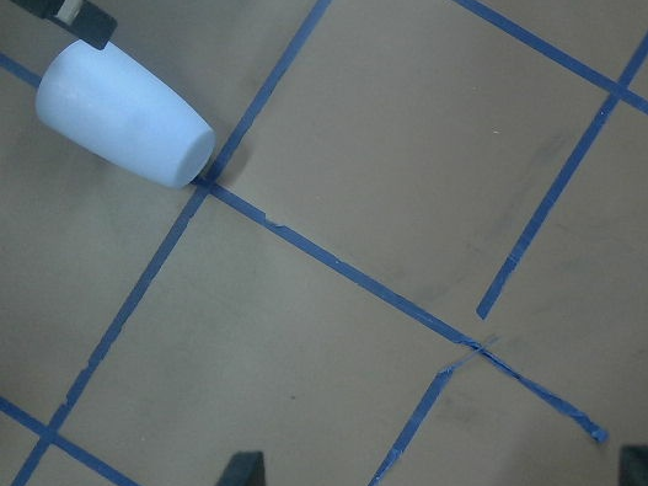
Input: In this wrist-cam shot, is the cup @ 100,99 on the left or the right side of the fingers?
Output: left
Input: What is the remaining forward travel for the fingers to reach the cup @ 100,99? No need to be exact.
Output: about 249 mm
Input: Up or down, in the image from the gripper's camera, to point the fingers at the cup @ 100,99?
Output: up
